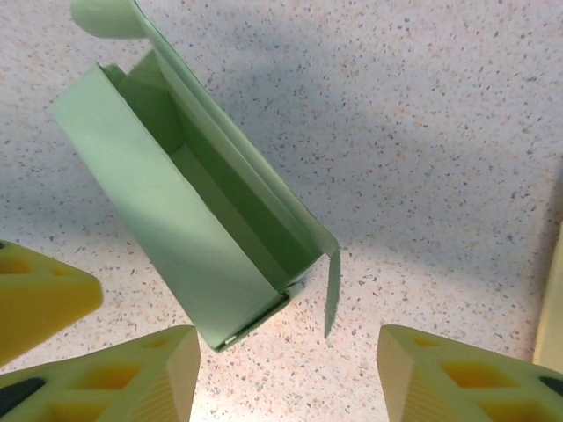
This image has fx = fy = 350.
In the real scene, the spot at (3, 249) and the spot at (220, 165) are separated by 126 mm, point to point.
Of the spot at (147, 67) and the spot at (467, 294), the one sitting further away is the spot at (467, 294).
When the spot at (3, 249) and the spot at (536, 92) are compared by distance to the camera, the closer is the spot at (3, 249).
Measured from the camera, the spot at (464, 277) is 239 mm away.
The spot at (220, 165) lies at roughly 223 mm from the camera.
